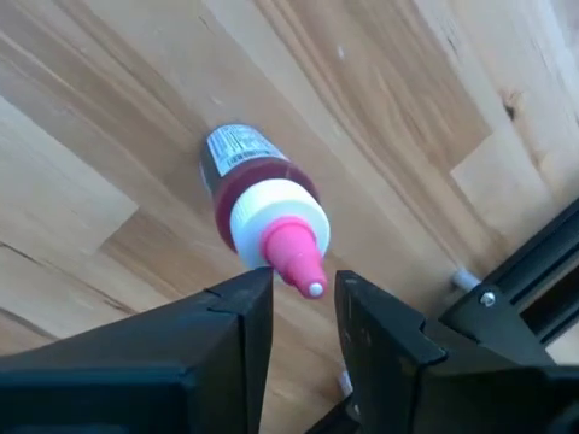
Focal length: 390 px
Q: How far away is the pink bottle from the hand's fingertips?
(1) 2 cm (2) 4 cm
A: 1
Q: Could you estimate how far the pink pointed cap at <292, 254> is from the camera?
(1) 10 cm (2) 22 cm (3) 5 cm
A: 1
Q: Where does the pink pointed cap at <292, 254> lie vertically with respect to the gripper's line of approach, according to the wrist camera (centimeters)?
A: up by 1 cm
